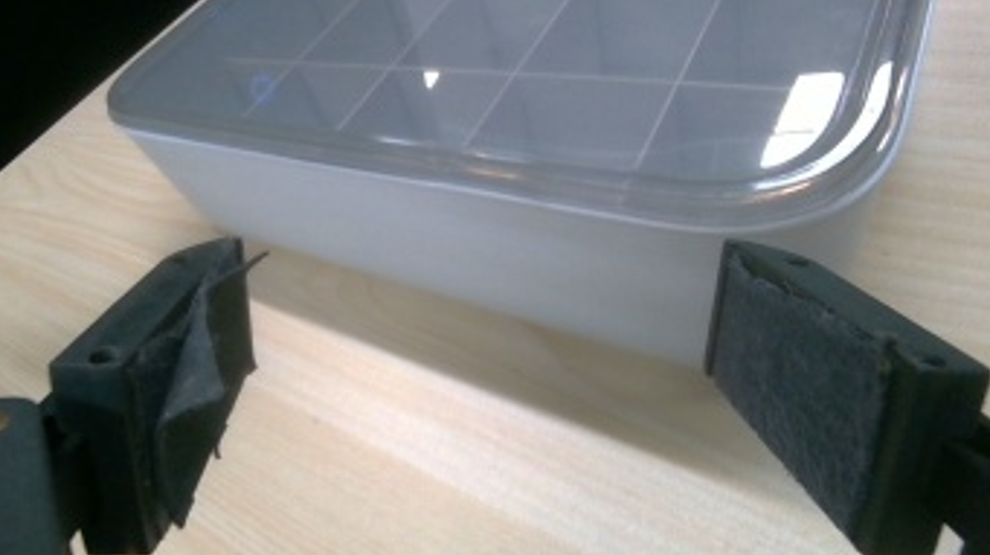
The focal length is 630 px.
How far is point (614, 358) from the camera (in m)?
0.22
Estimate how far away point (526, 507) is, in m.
0.20
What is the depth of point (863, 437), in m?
0.07
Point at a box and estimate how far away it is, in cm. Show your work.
Position in the image: (532, 71)
Endpoints: (120, 124), (907, 124)
Size in pixels = 907 − 120 = 787 px
Actual size ≈ 27.8 cm
Distance from the camera = focal length × actual size / size in pixels = 630 × 27.8 / 787 = 22.3 cm
